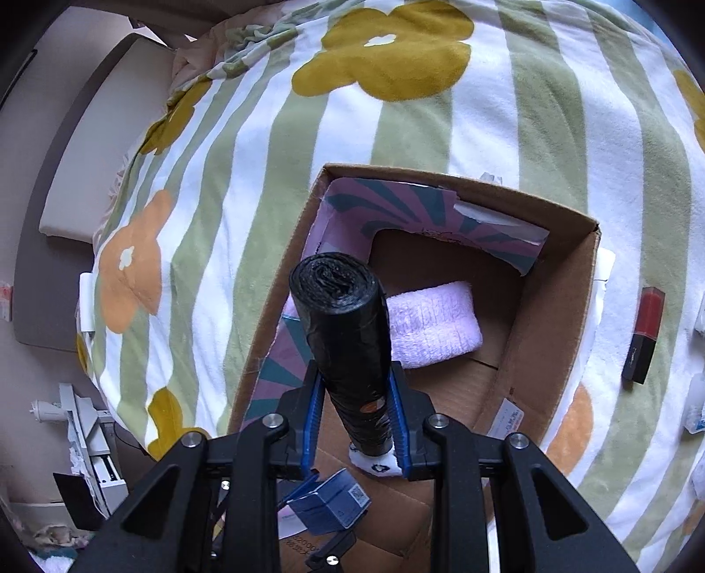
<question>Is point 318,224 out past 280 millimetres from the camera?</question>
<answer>No.</answer>
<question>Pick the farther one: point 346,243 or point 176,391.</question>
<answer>Point 176,391.</answer>
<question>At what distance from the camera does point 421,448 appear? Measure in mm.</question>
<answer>66 millimetres.</answer>
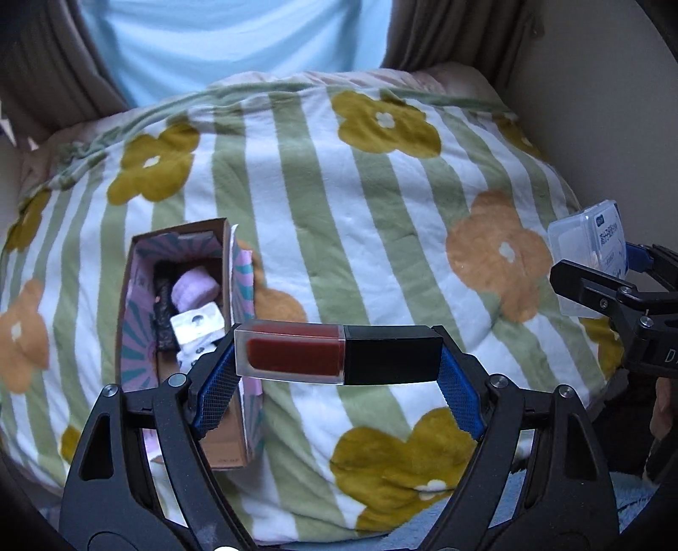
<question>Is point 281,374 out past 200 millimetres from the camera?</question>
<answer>No.</answer>
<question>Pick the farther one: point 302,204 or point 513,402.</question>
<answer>Point 302,204.</answer>
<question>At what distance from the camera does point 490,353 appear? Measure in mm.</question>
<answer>375 millimetres.</answer>
